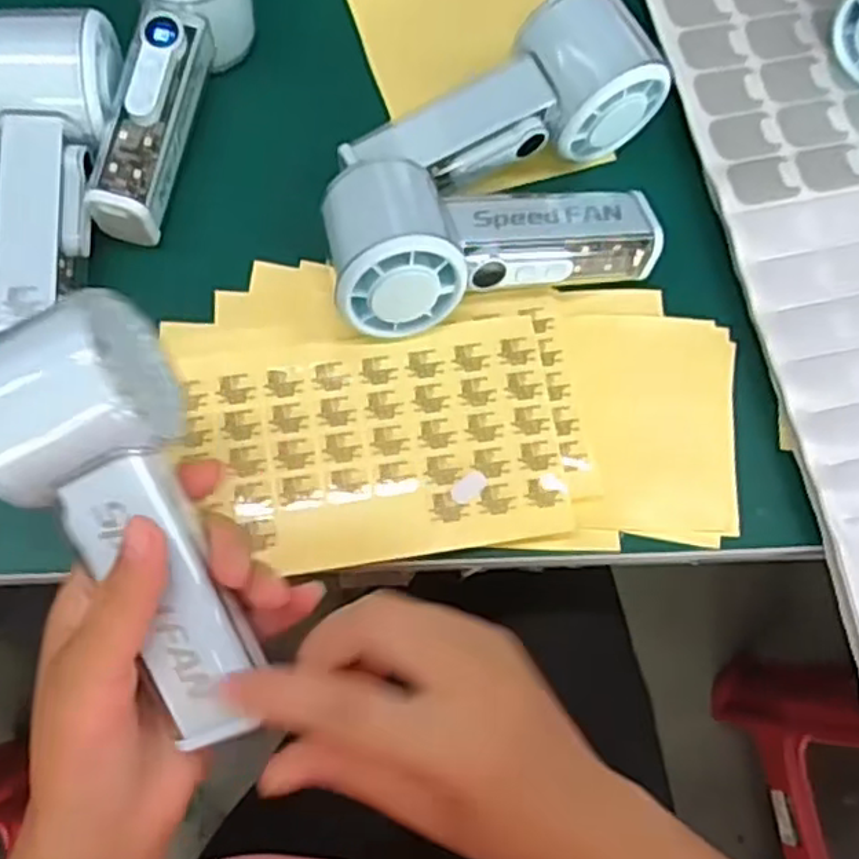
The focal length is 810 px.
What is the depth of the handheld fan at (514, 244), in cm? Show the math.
Edge pixels: (331, 261), (652, 210)
True size ≈ 14.7 cm
Apparent size = √((652 - 331)² + (261 - 210)²) = 325 px
Depth = focal length × true size / apparent size = 810 × 14.7 / 325 = 36.6 cm
